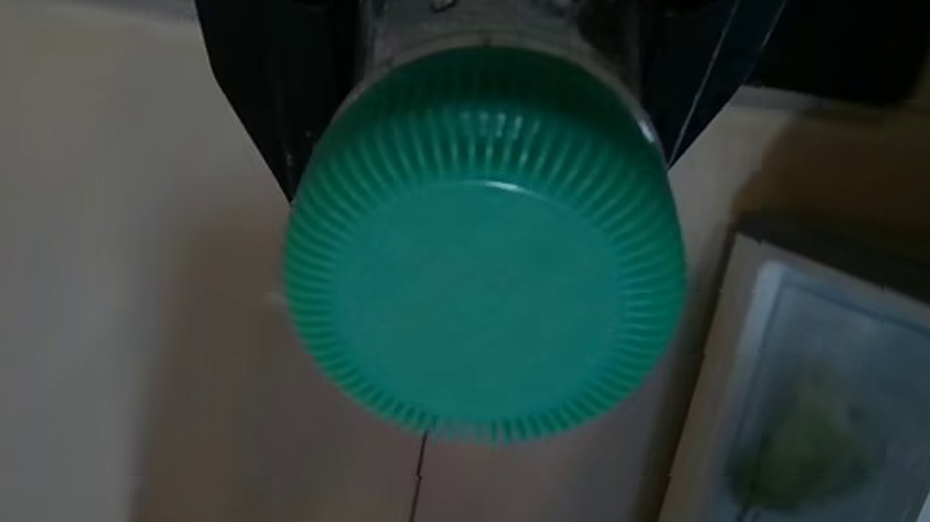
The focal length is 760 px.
Does the width of the ribbed green lid seen at x=485, y=255 exceed 2 centimeters? Yes
